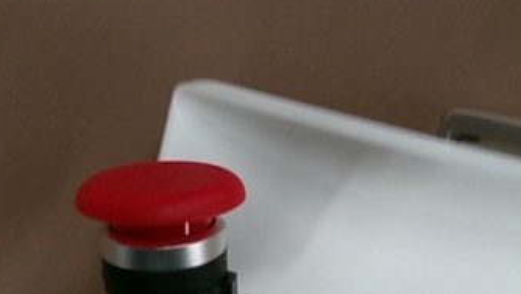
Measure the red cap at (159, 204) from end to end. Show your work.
Real span ≈ 3.6 cm
Opposite edges: (77, 204), (239, 204)
Span in the image = 239 − 77 = 162 px
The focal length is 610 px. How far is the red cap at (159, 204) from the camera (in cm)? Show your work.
Depth = focal length × real span ÷ span in the image = 610 × 3.6 ÷ 162 = 13.6 cm
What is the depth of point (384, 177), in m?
0.215
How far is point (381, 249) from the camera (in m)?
0.221
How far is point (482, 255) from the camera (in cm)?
22.6
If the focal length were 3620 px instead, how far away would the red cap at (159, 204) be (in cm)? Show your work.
Depth = focal length × real span ÷ span in the image = 3620 × 3.6 ÷ 162 = 80.4 cm
